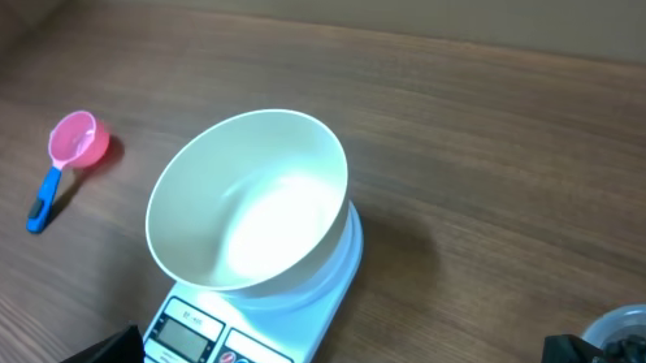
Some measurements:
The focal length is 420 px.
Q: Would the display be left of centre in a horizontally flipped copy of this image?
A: no
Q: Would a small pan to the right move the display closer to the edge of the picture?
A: yes
